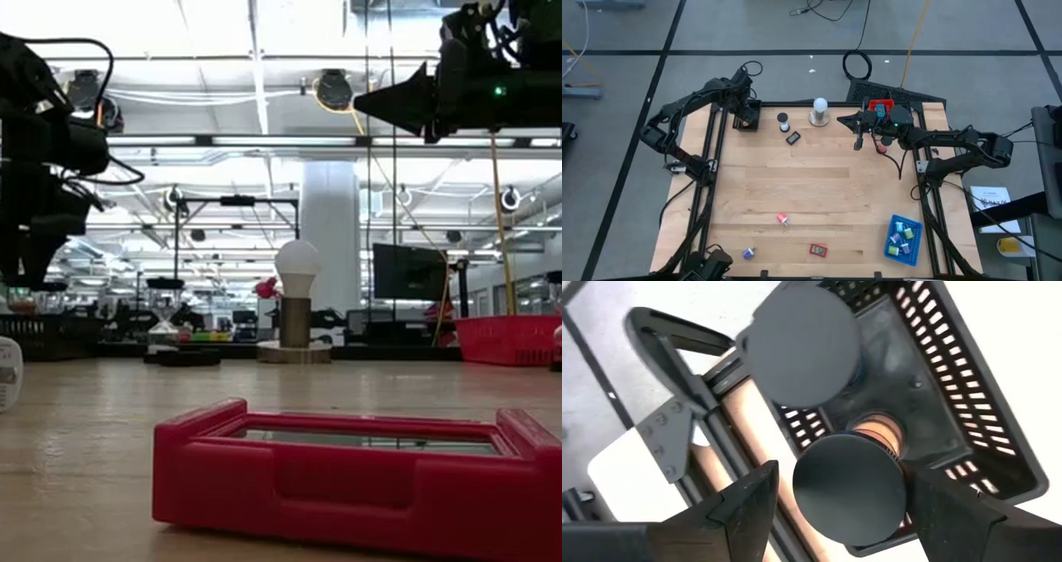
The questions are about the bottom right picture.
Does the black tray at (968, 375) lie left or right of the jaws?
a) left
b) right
b)

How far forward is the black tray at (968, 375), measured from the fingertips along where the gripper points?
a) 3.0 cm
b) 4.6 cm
b)

